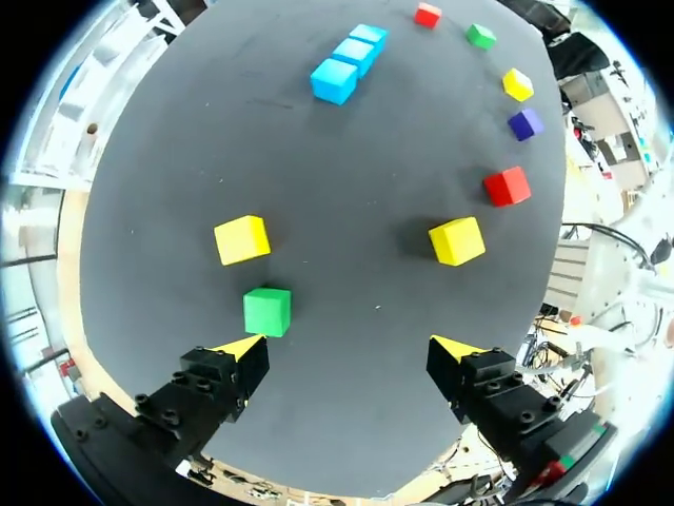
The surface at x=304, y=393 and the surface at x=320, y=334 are 7.0 centimetres apart.
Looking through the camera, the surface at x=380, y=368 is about 18.6 centimetres away.
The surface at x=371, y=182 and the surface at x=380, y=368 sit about 16.5 centimetres from each other.
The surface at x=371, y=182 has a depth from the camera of 17.5 centimetres.
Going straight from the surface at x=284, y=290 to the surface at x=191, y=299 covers 10.2 centimetres.
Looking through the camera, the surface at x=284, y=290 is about 17.9 centimetres away.
